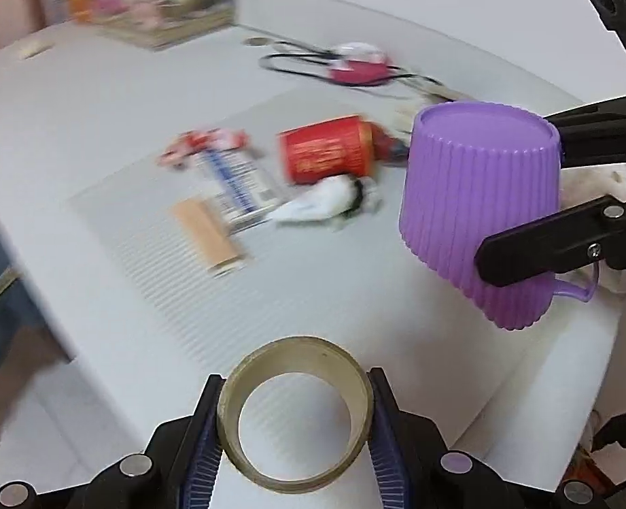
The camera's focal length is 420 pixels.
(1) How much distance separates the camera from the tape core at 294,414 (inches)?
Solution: About 10.2in from the camera.
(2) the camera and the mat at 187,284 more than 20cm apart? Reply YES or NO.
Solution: YES
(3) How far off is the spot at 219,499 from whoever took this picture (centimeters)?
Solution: Approximately 21.8cm.
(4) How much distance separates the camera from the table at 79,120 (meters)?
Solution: About 0.498m from the camera.
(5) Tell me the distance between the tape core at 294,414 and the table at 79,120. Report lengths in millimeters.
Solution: Best guess: 492mm.
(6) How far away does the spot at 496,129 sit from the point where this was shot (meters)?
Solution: About 0.125m.
